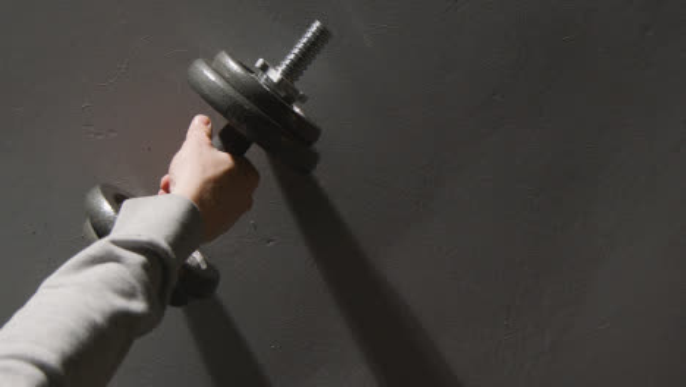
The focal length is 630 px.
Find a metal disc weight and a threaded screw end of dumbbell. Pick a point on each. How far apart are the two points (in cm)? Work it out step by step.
Metal disc weight: pixel (249, 118), depth ≈ 66.7 cm
Threaded screw end of dumbbell: pixel (304, 52), depth ≈ 71.8 cm
Difference in the image plane ≈ 9.8 cm
Depth difference = 71.8 − 66.7 = 5.1 cm
Distance = √(difference in the image plane² + depth difference²) = √(9.8² + 5.1²) = 11.0 cm
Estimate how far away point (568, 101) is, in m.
0.817
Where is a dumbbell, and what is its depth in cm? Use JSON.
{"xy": [244, 126], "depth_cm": 67.3}
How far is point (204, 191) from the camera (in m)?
0.673
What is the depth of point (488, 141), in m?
0.824
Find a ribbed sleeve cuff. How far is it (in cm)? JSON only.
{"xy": [163, 222], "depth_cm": 61.1}
